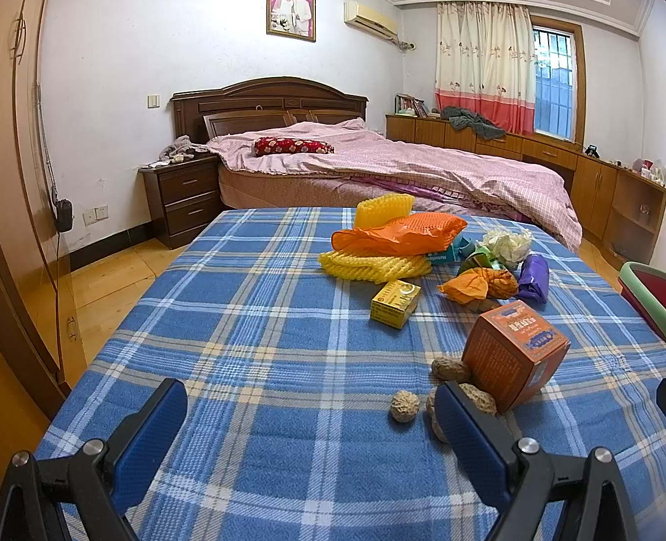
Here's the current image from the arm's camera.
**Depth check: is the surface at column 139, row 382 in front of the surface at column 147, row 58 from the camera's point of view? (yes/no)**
Yes

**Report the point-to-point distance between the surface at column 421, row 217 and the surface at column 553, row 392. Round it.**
Roughly 21 cm

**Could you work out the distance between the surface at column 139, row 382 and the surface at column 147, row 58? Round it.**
Roughly 219 cm

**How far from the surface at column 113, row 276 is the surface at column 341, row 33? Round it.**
Roughly 304 cm

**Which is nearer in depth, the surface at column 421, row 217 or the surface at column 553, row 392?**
The surface at column 553, row 392

